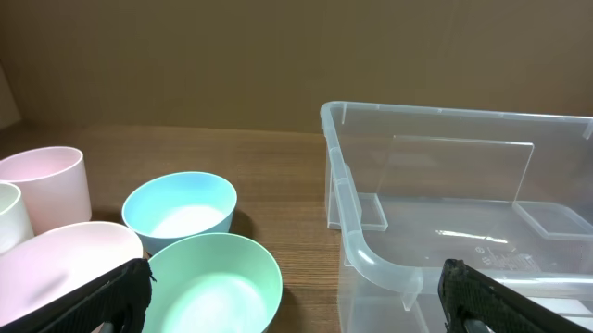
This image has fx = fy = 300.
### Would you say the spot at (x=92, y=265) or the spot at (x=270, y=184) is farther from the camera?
the spot at (x=270, y=184)

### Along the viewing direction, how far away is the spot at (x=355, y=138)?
386 millimeters

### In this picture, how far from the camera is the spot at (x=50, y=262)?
277 millimeters

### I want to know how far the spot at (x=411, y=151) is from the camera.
396 millimeters

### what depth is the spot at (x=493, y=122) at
376 millimeters

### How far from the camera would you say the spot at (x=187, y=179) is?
385 millimeters

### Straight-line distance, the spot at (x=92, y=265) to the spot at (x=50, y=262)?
33 millimeters

